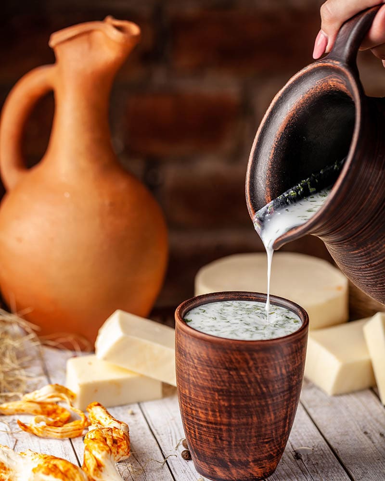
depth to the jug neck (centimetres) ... 86
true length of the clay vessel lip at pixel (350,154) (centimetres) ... 10
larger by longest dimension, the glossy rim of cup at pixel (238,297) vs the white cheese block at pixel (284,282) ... white cheese block
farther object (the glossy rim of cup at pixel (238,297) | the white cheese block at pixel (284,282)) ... white cheese block
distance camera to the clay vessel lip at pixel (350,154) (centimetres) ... 63
